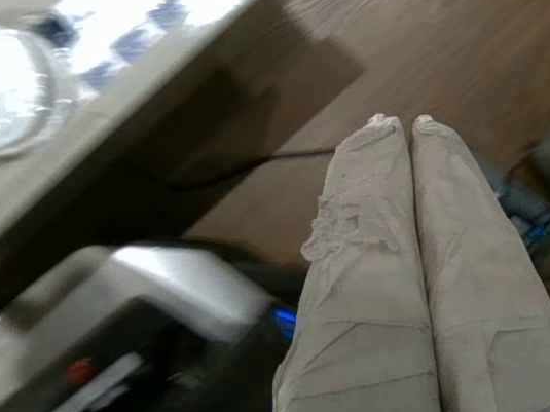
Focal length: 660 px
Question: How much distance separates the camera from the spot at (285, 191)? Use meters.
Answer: 1.143

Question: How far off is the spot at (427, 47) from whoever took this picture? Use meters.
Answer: 1.103

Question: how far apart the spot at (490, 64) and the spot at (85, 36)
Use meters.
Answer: 0.726

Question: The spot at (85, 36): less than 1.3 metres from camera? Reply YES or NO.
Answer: YES

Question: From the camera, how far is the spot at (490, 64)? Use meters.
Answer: 1.110

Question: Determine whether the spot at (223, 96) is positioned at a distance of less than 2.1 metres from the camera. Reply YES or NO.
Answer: YES

